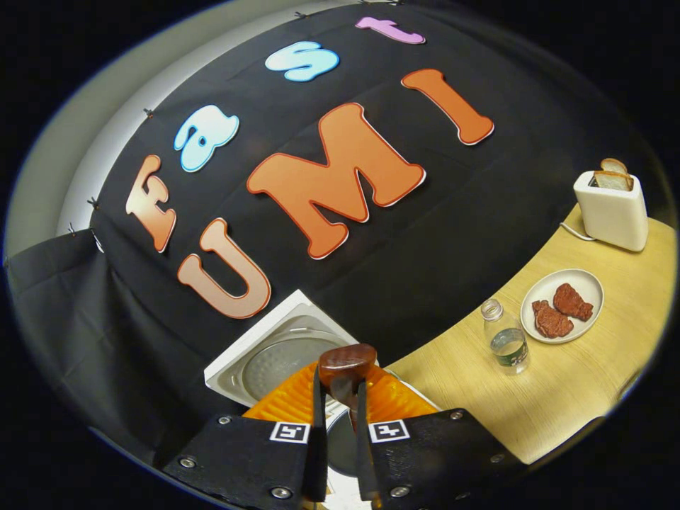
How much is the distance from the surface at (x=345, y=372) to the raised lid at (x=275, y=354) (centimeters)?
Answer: 22.5 cm.
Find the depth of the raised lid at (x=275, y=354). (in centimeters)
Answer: 26.9 cm.
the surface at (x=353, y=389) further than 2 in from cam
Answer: Yes.
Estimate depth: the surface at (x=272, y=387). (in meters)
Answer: 0.272 m.
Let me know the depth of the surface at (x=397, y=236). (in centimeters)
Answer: 54.7 cm.
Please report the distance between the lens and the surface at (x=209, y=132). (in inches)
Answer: 19.6 in.
